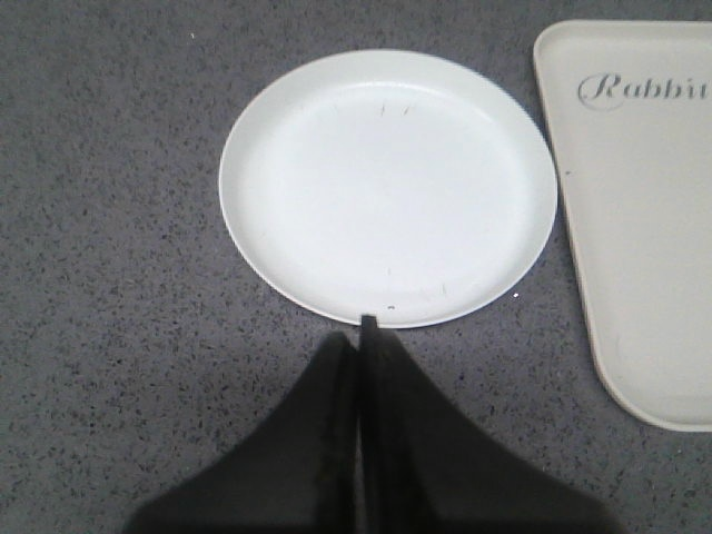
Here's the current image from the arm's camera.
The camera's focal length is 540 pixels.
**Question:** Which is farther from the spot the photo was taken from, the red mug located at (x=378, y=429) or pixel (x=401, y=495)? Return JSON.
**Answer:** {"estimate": null}

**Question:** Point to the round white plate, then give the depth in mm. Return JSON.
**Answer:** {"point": [387, 184], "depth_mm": 319}

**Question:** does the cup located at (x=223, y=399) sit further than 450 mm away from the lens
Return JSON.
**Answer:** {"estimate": null}

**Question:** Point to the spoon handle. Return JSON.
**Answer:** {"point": null}

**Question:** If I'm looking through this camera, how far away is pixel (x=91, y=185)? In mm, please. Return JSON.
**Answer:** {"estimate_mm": 318}

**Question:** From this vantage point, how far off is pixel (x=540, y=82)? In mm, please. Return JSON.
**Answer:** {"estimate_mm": 342}

